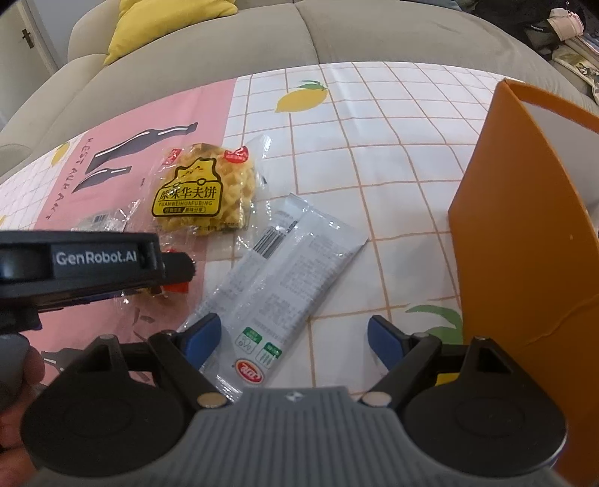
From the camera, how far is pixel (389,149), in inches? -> 9.0
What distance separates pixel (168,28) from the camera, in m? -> 0.551
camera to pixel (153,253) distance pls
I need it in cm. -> 9.9
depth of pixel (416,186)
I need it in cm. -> 20.6
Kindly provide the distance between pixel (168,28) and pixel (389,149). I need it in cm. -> 78.2
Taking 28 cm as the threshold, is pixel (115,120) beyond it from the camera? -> yes
